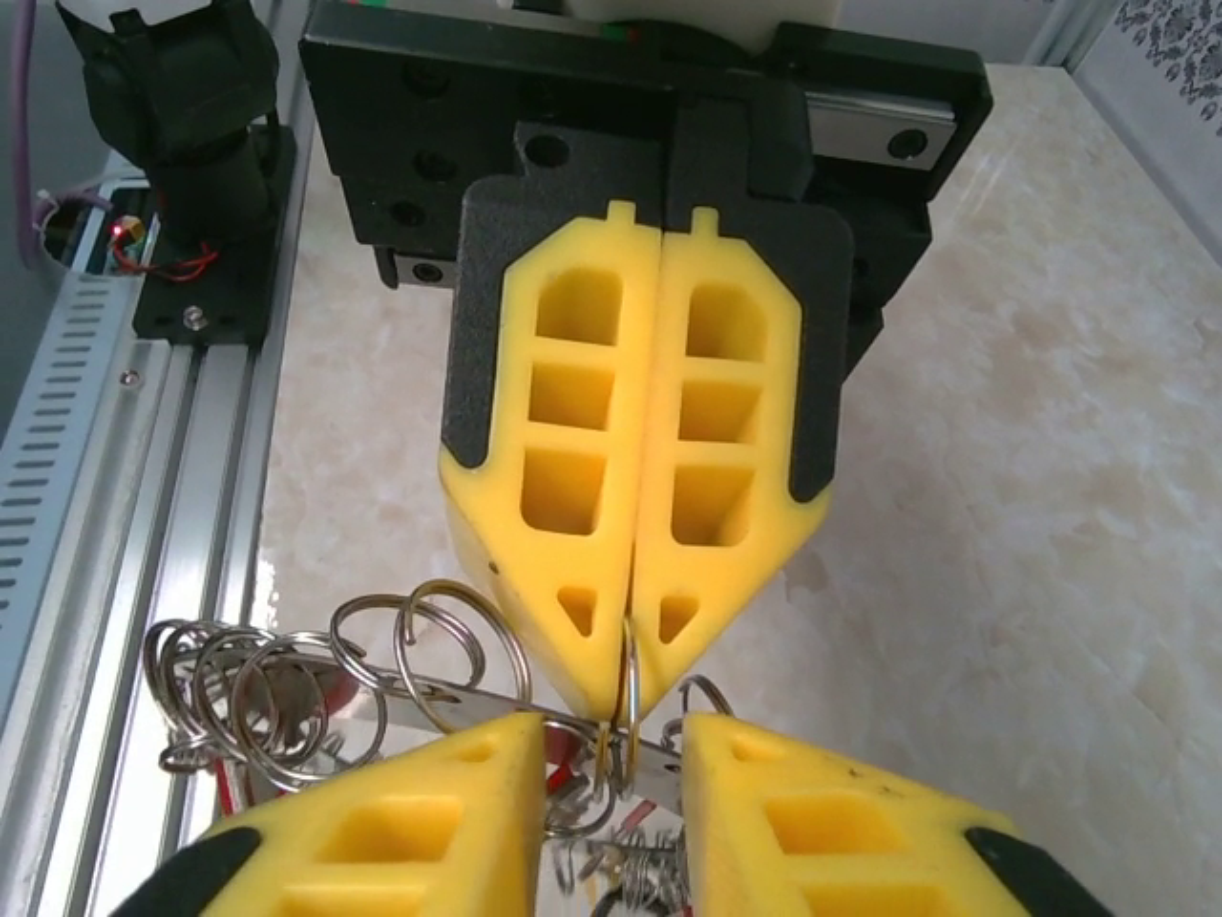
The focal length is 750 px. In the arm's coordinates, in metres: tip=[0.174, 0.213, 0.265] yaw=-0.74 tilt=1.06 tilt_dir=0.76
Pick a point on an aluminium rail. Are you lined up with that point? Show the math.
Aluminium rail: at (117, 495)
Going straight down, the gripper lands at: (616, 750)
Offset right in the image ≈ -0.217 m
Offset up in the image ≈ 0.180 m
Image right, in the arm's axes = (cos(yaw), sin(yaw)) = (cos(-0.74), sin(-0.74)) = (0.738, -0.674)
Image up, in the arm's axes = (-sin(yaw), cos(yaw)) = (0.674, 0.738)
Move = offset right · image right + offset up · image up = -0.217 · (0.738, -0.674) + 0.180 · (0.674, 0.738) = (-0.039, 0.279) m
New position = tip + move = (0.174, 0.213) + (-0.039, 0.279) = (0.135, 0.492) m
Length of the move = √((-0.039)² + 0.279²) = 0.282 m
Lined up (within 0.02 m)? 0.282 ≥ 0.02, so no
